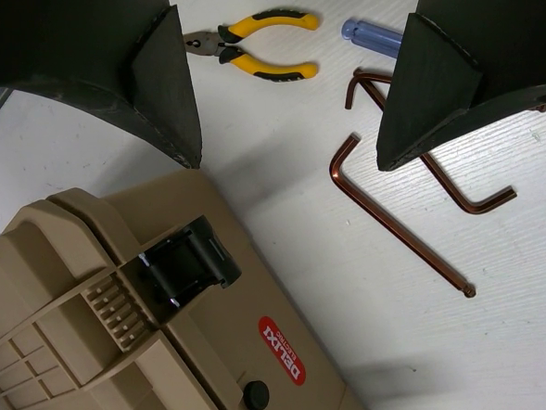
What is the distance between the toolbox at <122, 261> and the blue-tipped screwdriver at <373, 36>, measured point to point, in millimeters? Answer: 247 millimeters.
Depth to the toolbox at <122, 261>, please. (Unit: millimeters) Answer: 246 millimeters.
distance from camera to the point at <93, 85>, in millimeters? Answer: 65 millimeters.
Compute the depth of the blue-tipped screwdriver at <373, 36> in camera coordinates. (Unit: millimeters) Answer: 278 millimeters.
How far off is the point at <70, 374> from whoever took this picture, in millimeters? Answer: 236 millimeters.
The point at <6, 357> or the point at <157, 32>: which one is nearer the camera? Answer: The point at <157, 32>.
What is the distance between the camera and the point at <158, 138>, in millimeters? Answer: 107 millimeters.
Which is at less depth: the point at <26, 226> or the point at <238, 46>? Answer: The point at <26, 226>.
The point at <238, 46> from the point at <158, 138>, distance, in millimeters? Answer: 263 millimeters.
